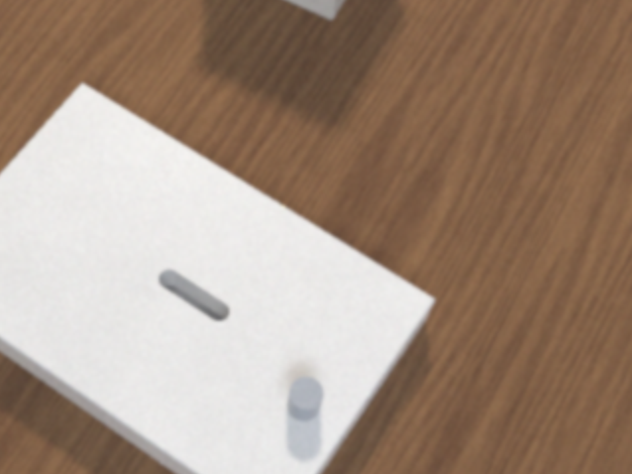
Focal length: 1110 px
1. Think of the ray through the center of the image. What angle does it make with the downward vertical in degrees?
28
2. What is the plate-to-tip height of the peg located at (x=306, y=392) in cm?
1.0
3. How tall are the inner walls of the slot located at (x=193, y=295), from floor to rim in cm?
1.0
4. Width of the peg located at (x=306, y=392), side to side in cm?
0.9
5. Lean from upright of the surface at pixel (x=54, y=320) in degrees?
90
